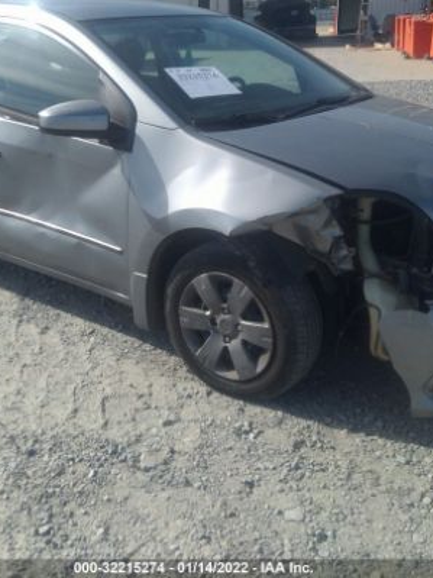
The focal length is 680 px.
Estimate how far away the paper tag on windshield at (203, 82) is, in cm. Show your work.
Edges: (164, 68), (241, 93)
True size ≈ 40.2 cm
Apparent size = sqrt((241 - 164)^2 + (93 - 68)^2) = 81 px
Distance from the camera = focal length * true size / apparent size = 680 * 40.2 / 81 = 337.5 cm
